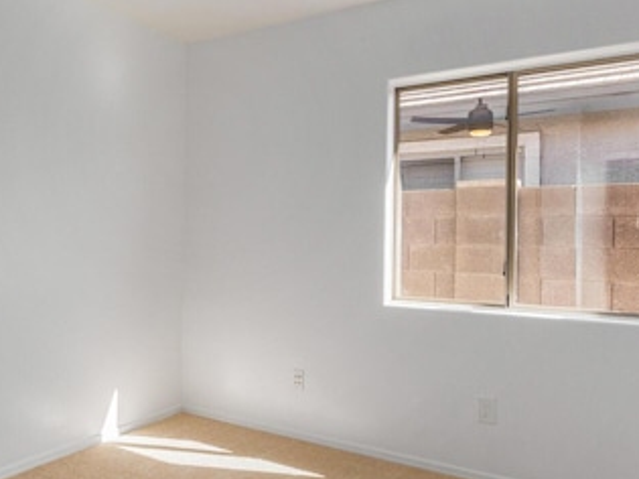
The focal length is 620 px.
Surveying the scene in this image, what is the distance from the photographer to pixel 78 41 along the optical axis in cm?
345

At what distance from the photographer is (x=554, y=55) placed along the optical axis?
3343 mm

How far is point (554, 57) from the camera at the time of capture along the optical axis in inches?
133

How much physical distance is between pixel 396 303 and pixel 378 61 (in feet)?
4.63

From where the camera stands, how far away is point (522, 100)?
354 cm

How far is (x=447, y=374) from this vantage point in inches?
140

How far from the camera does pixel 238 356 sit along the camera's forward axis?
420cm

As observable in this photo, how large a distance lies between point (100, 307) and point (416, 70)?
2.33 metres

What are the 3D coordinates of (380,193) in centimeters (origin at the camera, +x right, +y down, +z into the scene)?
(33, -27, 376)

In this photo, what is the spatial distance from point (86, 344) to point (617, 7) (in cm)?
327

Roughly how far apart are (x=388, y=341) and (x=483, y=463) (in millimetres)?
781

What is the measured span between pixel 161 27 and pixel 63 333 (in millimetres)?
2091

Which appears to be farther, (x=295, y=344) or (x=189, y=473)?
(x=295, y=344)

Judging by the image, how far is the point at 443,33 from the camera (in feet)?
11.7

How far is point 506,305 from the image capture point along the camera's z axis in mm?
3547

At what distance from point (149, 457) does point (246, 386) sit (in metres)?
0.88

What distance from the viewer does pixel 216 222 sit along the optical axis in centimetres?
428

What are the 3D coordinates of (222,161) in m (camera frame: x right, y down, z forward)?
(-0.69, -0.54, 4.25)

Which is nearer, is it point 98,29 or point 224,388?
point 98,29

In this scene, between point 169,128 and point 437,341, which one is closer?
point 437,341

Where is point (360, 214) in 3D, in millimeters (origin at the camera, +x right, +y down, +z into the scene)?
(219, -152, 3810)
